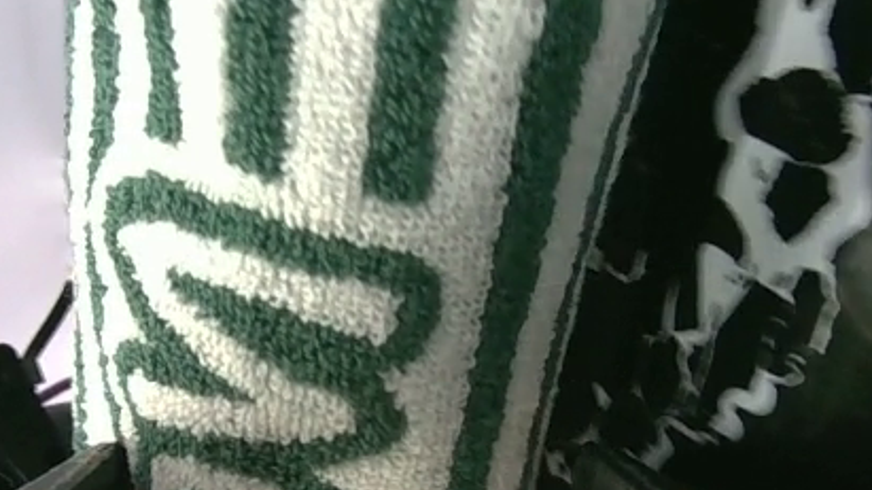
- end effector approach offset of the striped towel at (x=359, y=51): 0.6 cm
